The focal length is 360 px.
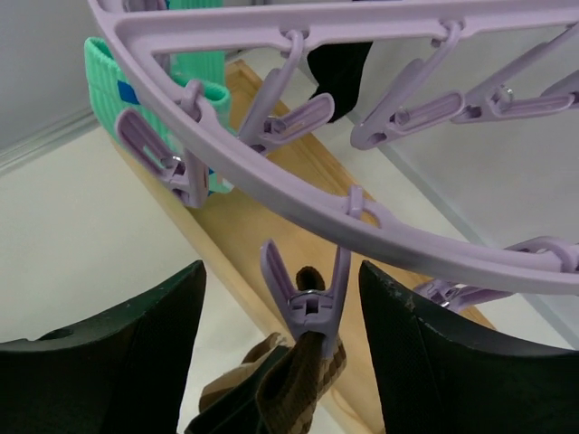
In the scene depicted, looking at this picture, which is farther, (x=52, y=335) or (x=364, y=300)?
(x=364, y=300)

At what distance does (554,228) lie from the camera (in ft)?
1.61

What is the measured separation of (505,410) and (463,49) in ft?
1.62

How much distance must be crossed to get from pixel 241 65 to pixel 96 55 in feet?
1.37

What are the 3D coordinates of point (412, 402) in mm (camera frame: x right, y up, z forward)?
(30, -45, 87)

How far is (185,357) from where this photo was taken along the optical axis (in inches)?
4.71

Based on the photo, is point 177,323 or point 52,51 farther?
point 52,51

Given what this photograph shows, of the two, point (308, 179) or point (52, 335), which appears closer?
point (52, 335)

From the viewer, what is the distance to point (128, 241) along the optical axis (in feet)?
1.57

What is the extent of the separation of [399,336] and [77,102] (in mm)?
628

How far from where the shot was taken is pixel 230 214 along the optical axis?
516 mm

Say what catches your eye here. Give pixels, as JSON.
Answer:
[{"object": "dangling clip", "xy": [308, 303]}, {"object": "lilac hanger", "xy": [407, 239]}]

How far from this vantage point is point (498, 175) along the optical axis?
1.674 feet

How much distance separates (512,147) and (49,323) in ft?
2.08

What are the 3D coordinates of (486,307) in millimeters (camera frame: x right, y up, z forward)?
(309, -138, 551)

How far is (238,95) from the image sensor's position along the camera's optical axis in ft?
1.94

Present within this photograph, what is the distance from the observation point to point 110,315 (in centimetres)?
8.8

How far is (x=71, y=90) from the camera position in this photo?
53.4cm
